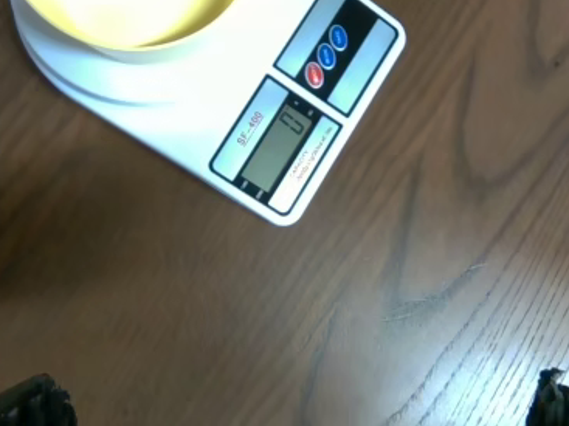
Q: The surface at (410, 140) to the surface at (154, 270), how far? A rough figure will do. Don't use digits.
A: Eighteen centimetres
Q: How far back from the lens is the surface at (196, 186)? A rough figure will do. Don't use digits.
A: Thirty-two centimetres
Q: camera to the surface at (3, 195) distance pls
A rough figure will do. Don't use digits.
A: Thirty-one centimetres
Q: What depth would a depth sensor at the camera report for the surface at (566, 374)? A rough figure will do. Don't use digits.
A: Thirty-two centimetres
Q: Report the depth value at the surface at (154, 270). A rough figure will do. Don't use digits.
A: Thirty-one centimetres
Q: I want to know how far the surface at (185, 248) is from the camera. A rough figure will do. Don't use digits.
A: Thirty-one centimetres
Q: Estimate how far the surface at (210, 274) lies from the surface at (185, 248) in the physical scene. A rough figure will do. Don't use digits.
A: Two centimetres
